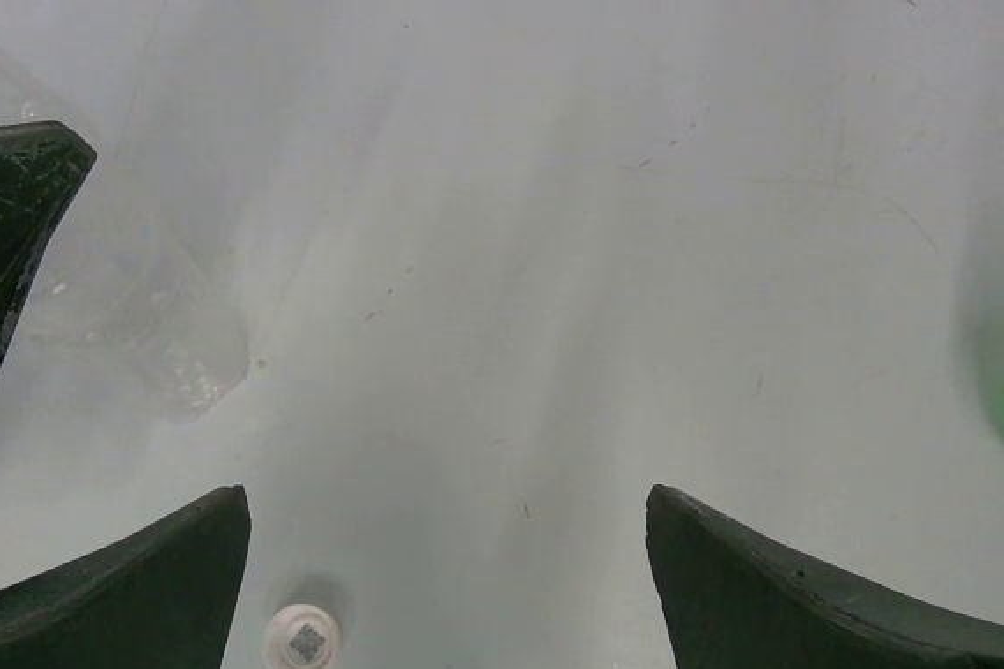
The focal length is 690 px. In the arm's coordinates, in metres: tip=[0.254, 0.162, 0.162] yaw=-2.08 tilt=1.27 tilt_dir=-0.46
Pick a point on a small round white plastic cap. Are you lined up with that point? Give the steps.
Small round white plastic cap: pixel (303, 634)
Spot straight below the gripper: (498, 597)
Error right in the picture ≈ -0.081 m
Error up in the picture ≈ -0.014 m
Picture right, in the arm's axes = (cos(yaw), sin(yaw)) = (cos(-2.08), sin(-2.08)) = (-0.487, -0.873)
Picture up, in the arm's axes = (-sin(yaw), cos(yaw)) = (0.873, -0.487)
Move = error right · picture right + error up · picture up = -0.081 · (-0.487, -0.873) + (-0.014) · (0.873, -0.487) = (0.027, 0.078) m
Goal = tip + move = (0.254, 0.162) + (0.027, 0.078) = (0.281, 0.240) m
Distance to move = √(0.027² + 0.078²) = 0.083 m
Lined up (within 0.02 m)? 0.083 ≥ 0.02, so no
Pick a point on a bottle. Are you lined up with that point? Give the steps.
Bottle: pixel (122, 291)
Spot straight below the gripper: (498, 597)
Error right in the picture ≈ -0.187 m
Error up in the picture ≈ 0.154 m
Picture right, in the arm's axes = (cos(yaw), sin(yaw)) = (cos(-2.08), sin(-2.08)) = (-0.487, -0.873)
Picture up, in the arm's axes = (-sin(yaw), cos(yaw)) = (0.873, -0.487)
Move = error right · picture right + error up · picture up = -0.187 · (-0.487, -0.873) + 0.154 · (0.873, -0.487) = (0.226, 0.088) m
Goal = tip + move = (0.254, 0.162) + (0.226, 0.088) = (0.480, 0.250) m
Distance to move = √(0.226² + 0.088²) = 0.243 m
Lined up (within 0.02 m)? 0.243 ≥ 0.02, so no
